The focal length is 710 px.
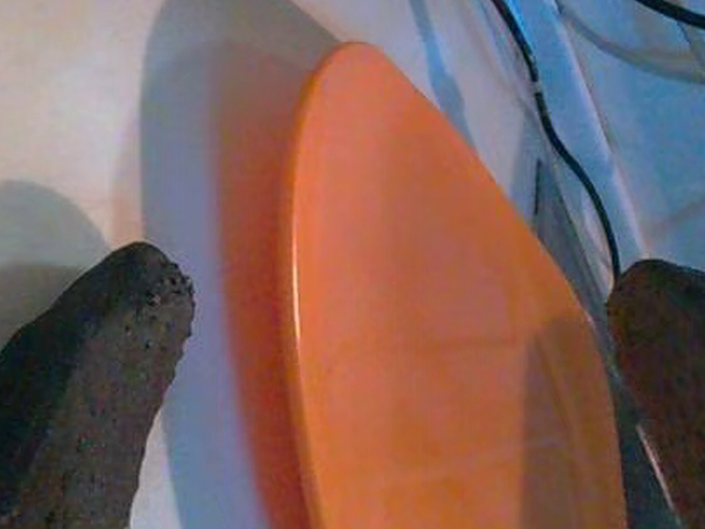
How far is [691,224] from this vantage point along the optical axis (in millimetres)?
519

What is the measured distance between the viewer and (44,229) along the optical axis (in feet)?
0.325

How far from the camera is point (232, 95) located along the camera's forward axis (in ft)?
0.483

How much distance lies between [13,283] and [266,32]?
0.096 m

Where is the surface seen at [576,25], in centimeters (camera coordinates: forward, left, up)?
(44.7, -14.4, 15.3)

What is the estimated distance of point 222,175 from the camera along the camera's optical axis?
0.137m

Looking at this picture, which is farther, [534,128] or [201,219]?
[534,128]

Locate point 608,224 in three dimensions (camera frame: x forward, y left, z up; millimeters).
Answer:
(522, -189, 29)

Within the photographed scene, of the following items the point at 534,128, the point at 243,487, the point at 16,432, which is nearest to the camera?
the point at 16,432

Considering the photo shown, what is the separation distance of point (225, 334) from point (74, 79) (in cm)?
5.0

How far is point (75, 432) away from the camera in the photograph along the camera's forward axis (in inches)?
2.64

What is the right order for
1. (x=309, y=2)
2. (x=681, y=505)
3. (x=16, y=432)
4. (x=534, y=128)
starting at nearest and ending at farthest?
(x=16, y=432)
(x=681, y=505)
(x=309, y=2)
(x=534, y=128)

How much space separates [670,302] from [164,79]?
3.69 inches

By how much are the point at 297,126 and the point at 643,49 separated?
39.8 cm

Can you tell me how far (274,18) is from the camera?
172mm

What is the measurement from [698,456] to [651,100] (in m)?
0.443

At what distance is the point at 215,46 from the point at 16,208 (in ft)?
0.214

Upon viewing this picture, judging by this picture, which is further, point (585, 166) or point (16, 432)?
point (585, 166)

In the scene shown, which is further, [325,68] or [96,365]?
[325,68]

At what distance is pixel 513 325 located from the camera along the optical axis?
25.0 centimetres

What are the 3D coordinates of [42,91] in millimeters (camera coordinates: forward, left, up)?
(104, 47, 26)

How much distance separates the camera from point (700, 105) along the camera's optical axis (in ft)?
1.525

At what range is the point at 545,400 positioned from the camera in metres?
0.257
